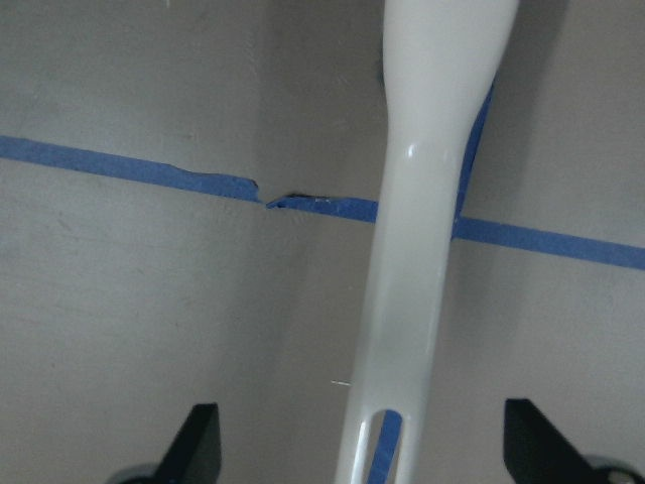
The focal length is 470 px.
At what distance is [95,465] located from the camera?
0.851 feet

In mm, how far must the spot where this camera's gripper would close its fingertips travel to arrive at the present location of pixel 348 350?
70

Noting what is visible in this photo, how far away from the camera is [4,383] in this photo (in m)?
0.243

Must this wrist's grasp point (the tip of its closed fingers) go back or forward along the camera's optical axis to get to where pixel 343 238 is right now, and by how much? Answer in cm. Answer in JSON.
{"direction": "forward", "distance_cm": 5.1}

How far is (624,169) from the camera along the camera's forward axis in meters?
0.195

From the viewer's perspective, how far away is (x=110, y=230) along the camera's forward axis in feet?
0.700

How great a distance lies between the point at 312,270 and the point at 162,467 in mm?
117

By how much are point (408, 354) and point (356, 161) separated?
82 mm

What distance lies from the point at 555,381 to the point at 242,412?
6.27 inches

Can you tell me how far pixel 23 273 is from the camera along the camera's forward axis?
0.222m

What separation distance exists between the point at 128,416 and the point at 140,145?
0.145 m

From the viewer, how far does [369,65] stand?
18.6 centimetres

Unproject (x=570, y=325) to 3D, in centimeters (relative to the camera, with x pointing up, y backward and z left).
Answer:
(-4.1, -22.0, -11.4)

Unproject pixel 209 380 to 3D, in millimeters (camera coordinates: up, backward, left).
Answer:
(-72, -238, 61)

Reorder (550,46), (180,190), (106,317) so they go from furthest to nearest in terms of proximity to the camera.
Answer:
(106,317) > (180,190) > (550,46)

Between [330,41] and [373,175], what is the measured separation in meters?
0.057

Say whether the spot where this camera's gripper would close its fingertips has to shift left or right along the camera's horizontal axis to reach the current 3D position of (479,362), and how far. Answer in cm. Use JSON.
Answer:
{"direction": "right", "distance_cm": 6.3}

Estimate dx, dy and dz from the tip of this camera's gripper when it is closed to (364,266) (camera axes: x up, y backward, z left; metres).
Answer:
(0.047, -0.055, -0.006)

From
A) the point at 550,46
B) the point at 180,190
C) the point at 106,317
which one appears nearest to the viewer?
the point at 550,46

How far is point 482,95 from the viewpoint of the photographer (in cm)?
14.4

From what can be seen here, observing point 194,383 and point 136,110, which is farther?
point 194,383

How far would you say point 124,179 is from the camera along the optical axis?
20.6cm

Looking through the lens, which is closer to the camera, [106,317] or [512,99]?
[512,99]

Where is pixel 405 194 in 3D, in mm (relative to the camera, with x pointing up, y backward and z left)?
(16, -162, -27)

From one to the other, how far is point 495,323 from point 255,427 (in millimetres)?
134

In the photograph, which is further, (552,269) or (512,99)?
(552,269)

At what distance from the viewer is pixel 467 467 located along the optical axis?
0.249 meters
